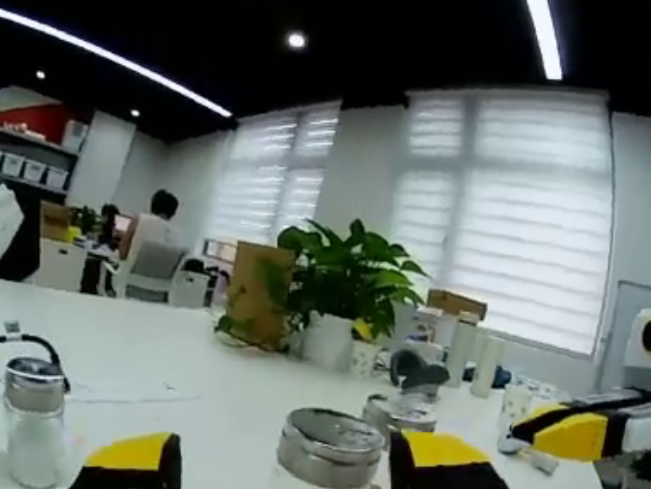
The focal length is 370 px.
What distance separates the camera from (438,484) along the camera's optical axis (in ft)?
0.224

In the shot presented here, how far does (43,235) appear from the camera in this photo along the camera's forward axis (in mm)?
2108

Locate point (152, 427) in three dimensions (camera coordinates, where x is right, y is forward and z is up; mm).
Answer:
(-177, 309, -189)

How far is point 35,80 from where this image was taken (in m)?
3.353

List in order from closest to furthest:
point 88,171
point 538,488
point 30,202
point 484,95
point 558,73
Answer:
point 538,488
point 30,202
point 558,73
point 484,95
point 88,171

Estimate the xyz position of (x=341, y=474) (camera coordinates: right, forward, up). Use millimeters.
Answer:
(10, 144, -106)

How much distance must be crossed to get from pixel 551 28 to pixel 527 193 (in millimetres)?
1126

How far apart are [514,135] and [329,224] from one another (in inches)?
66.56

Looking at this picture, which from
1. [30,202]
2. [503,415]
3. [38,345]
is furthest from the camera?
[30,202]

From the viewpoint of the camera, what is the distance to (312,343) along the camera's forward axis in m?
0.841

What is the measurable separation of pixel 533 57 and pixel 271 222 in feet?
9.386

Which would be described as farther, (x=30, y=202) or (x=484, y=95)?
(x=484, y=95)

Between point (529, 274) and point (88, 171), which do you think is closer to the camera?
point (529, 274)

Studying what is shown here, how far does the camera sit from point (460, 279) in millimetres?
2341

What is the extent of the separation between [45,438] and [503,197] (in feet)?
8.512

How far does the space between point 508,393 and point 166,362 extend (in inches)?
27.12

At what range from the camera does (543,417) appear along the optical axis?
0.188 metres

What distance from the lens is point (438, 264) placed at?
2.463 m

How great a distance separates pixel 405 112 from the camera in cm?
291.5

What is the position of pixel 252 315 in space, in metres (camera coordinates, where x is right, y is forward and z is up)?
(-0.177, 0.855, -0.173)

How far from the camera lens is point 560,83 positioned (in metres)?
2.105

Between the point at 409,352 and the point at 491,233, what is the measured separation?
1.713 m

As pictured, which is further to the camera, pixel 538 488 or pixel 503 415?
pixel 503 415
